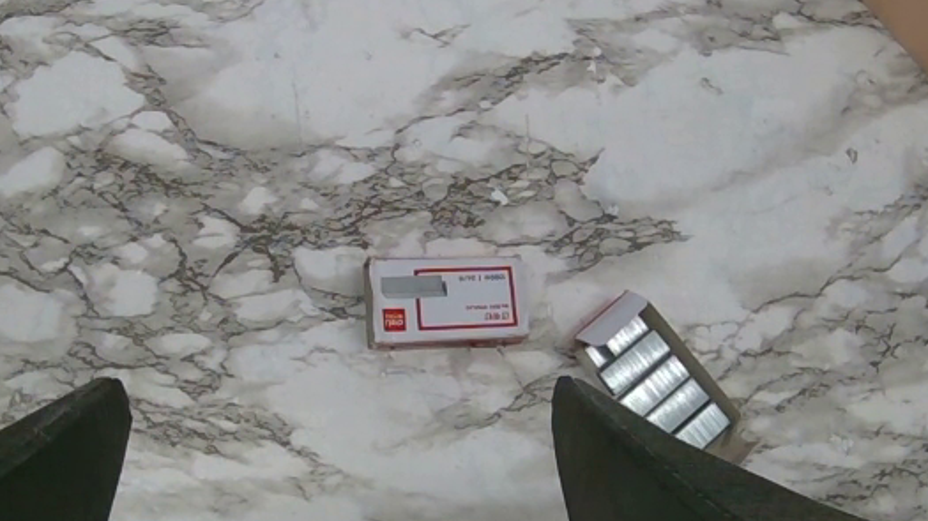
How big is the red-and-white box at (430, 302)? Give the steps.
Physical size ~ 6.8 cm
Endpoints: (368, 302), (525, 302)
Size in pixels = 525 - 368 = 157 px
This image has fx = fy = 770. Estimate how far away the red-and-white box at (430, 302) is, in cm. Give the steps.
Distance = focal length * physical size / size in pixels = 770 * 6.8 / 157 = 33.4 cm
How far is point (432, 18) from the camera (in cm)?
37.6
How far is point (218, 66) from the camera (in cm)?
35.9
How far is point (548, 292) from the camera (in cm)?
35.0
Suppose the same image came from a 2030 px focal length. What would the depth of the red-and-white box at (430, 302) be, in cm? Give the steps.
Distance = focal length * physical size / size in pixels = 2030 * 6.8 / 157 = 87.9 cm
